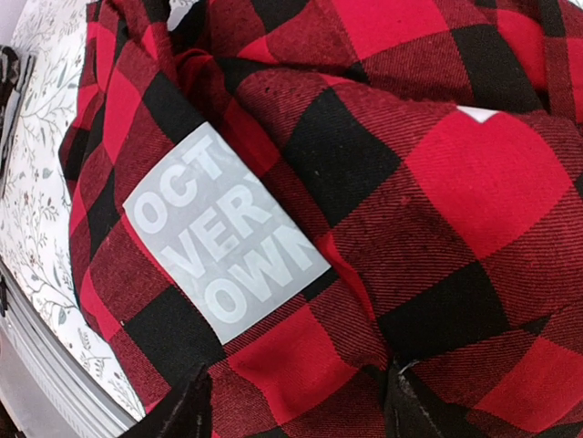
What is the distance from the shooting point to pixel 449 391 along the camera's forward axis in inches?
3.24

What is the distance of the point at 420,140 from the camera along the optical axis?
8.0 centimetres

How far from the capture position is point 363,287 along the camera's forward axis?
0.10m

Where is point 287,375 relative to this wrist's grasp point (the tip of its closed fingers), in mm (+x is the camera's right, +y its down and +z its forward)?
(-3, 3, 6)

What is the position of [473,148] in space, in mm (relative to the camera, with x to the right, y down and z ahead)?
(48, -18, 72)

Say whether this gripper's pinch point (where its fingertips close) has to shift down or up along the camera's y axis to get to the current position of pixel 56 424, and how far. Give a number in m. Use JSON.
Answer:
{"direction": "down", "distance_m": 0.270}

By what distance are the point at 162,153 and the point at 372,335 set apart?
99 millimetres

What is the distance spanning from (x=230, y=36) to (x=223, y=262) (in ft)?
0.39

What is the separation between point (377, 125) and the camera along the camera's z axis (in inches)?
3.45

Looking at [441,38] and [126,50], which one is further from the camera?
[126,50]

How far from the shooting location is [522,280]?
6.7cm

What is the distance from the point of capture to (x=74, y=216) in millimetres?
154

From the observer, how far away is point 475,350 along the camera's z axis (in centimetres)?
7.7

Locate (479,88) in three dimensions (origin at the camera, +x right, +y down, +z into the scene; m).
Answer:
(0.071, -0.049, 0.096)

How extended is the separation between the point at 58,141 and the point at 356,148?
30.9cm

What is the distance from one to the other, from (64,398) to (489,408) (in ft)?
1.49

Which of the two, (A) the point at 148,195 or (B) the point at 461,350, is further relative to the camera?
(A) the point at 148,195

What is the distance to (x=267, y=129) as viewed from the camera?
0.12 meters

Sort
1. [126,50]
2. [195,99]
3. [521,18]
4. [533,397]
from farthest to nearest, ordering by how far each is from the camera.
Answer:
[195,99] → [126,50] → [521,18] → [533,397]

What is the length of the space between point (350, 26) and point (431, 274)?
96 millimetres

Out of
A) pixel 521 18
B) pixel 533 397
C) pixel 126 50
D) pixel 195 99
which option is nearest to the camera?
pixel 533 397

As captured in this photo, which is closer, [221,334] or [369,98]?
[369,98]

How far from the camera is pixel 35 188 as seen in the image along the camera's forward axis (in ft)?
0.90

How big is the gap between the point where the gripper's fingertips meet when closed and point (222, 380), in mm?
32

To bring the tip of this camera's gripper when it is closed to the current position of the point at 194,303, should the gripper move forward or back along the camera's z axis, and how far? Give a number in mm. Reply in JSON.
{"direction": "forward", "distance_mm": 19}

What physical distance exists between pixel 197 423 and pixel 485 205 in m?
0.10

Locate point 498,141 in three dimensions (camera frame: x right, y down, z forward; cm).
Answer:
(5.4, -2.0, 6.8)
